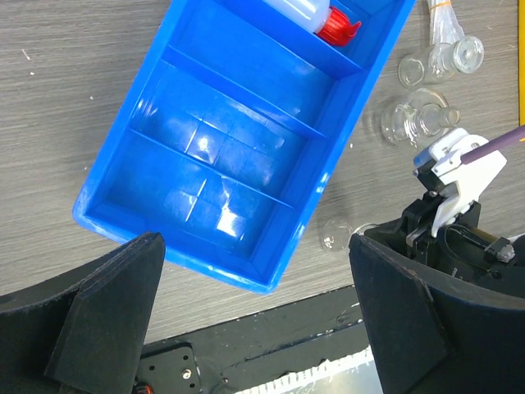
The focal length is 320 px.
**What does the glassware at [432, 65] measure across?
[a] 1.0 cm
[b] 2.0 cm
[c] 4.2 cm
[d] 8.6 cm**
c

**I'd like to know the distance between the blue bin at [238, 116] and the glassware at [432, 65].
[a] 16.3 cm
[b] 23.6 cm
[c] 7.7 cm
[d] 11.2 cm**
b

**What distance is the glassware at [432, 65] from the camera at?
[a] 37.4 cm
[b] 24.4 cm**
a

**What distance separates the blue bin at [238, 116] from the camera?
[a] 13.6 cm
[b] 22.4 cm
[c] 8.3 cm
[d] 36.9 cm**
d

